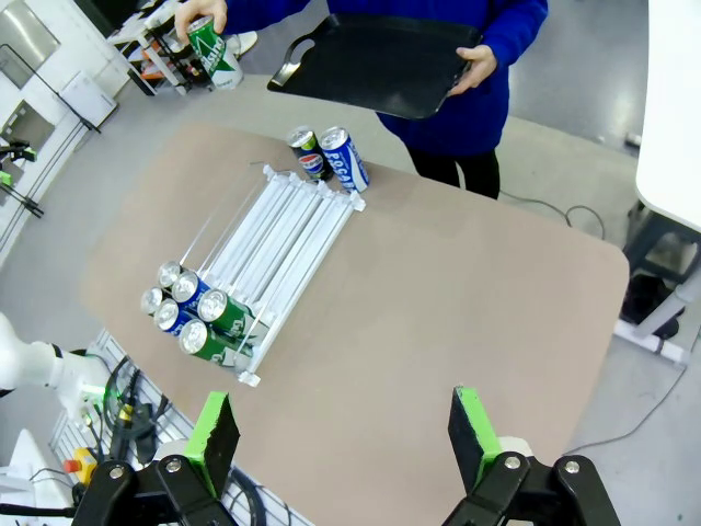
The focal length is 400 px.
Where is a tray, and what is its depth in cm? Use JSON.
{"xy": [386, 65], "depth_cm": 67.2}
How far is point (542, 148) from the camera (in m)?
1.674
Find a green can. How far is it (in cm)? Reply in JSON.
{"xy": [230, 317], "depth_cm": 56.6}
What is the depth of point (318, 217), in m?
0.732
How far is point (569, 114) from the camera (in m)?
1.687
